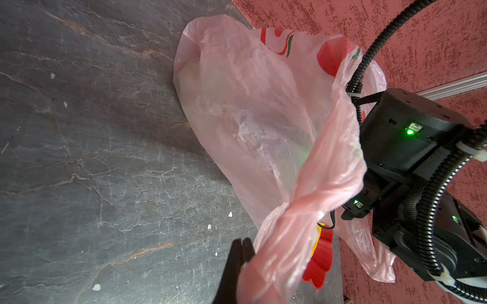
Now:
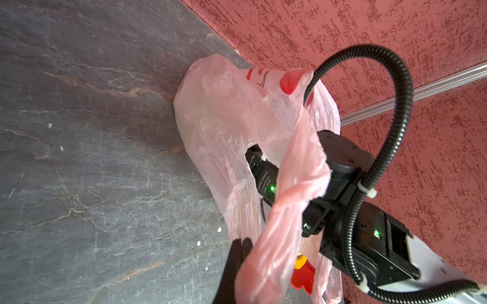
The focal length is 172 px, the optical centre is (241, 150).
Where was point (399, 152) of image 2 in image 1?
hidden
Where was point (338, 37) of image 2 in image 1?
[365, 22]
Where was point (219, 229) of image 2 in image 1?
[230, 214]
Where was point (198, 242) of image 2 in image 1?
[209, 226]
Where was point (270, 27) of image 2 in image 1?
[294, 6]
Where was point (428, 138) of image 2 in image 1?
hidden
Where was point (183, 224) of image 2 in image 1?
[194, 204]
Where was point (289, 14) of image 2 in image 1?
out of view
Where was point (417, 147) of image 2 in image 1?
hidden
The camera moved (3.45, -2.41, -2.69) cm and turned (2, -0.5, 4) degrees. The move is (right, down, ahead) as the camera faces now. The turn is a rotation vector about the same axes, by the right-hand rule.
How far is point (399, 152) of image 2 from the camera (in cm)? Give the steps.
In image 1: hidden, so can't triangulate
Estimated depth ≈ 69.8 cm
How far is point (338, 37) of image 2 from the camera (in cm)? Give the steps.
In image 1: (365, 22)
Lens distortion: small, but non-square pixels can throw off triangulation
Estimated depth ≈ 50.4 cm
